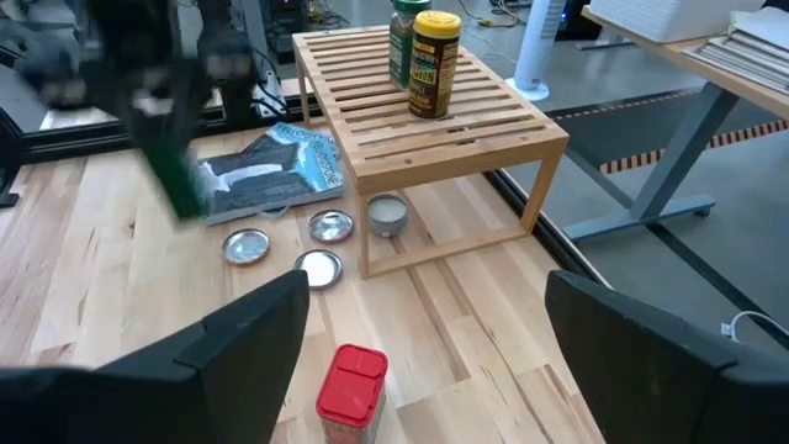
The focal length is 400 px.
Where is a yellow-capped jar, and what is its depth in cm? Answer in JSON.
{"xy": [437, 25], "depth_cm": 40.0}
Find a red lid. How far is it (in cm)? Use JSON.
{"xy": [349, 395], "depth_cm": 32.4}
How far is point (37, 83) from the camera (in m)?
0.300
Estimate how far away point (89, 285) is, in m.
0.492
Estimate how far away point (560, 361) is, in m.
0.437
